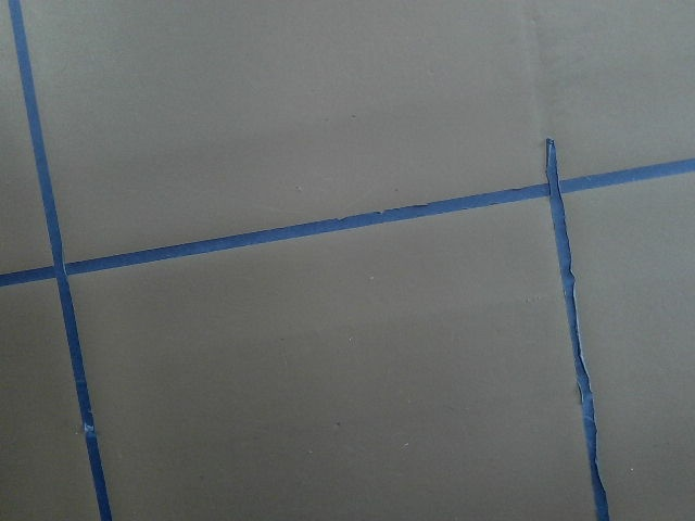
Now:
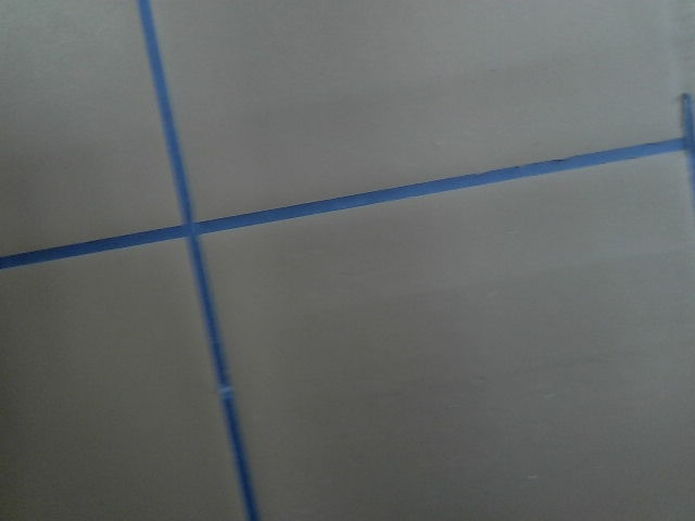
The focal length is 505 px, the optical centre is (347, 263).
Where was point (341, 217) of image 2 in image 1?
[204, 260]
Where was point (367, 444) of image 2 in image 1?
[229, 489]
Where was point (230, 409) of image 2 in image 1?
[95, 449]
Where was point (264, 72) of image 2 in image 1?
[131, 118]
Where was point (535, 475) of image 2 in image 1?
out of view
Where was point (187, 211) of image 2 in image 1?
[57, 252]
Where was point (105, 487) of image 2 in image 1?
out of view
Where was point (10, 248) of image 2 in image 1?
out of view
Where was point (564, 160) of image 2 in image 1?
[425, 205]
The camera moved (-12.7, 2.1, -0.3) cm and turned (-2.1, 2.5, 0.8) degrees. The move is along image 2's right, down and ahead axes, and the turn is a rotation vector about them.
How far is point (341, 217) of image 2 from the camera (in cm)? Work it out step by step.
Match in image 1: (204, 260)
Lens distortion: small
Corrected for the turn = (204, 260) rotated by (2.1, -2.5, -0.8) degrees = (180, 243)
Shift in x = 180 - 341 = -161 px
Pixels from centre = 180 - 347 = -167 px
Depth = (focal length · move right - pixels from centre · move ahead) / shift = (505 · (-12.7) - (-167) · (-0.3)) / (-161) = (-6413.5 - 50.1) / (-161) = -6463.6 / (-161) = 40.1 cm
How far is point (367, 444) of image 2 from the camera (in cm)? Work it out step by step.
Match in image 1: (229, 489)
Lens distortion: small
Corrected for the turn = (229, 489) rotated by (2.1, -2.5, -0.8) degrees = (211, 471)
Shift in x = 211 - 367 = -156 px
Pixels from centre = 211 - 347 = -136 px
Depth = (focal length · move right - pixels from centre · move ahead) / shift = (505 · (-12.7) - (-136) · (-0.3)) / (-156) = (-6413.5 - 40.8) / (-156) = -6454.3 / (-156) = 41.4 cm
